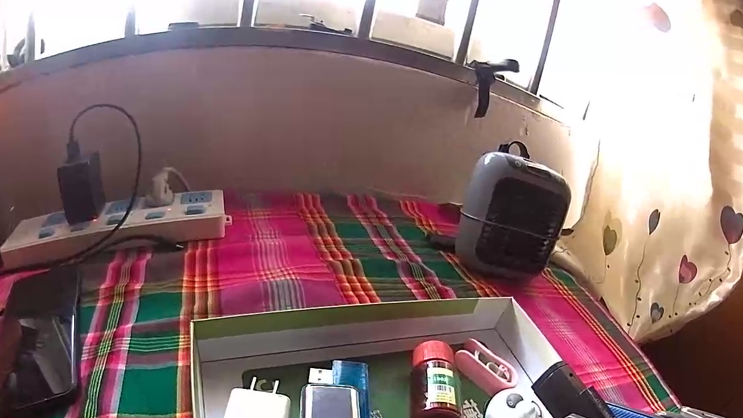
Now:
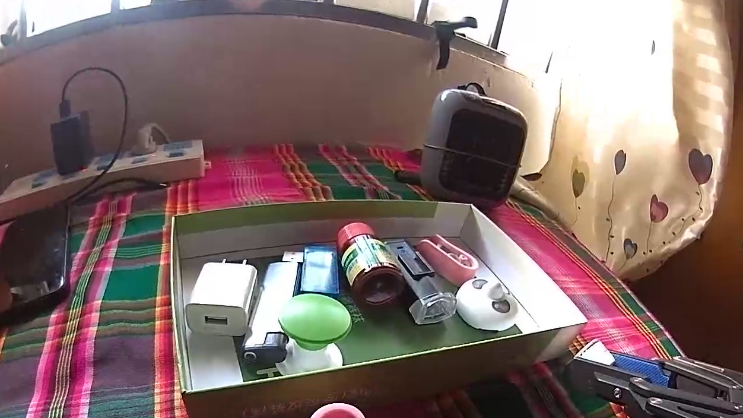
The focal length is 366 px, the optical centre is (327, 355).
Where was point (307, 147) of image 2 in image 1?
[334, 198]
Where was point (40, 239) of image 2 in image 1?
[46, 312]
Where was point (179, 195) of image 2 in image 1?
[197, 263]
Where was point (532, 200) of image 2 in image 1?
[564, 263]
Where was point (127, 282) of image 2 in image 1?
[144, 388]
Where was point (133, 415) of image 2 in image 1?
out of view
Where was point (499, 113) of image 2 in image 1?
[543, 181]
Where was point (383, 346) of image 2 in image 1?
out of view
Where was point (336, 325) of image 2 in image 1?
out of view
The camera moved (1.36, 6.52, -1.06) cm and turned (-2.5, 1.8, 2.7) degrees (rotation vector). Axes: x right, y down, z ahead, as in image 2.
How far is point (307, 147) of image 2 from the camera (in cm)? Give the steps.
In image 1: (334, 198)
Lens distortion: too large to triangulate
Depth: about 44.8 cm
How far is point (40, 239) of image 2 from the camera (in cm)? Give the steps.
In image 1: (46, 312)
Lens distortion: too large to triangulate
Depth: about 22.6 cm
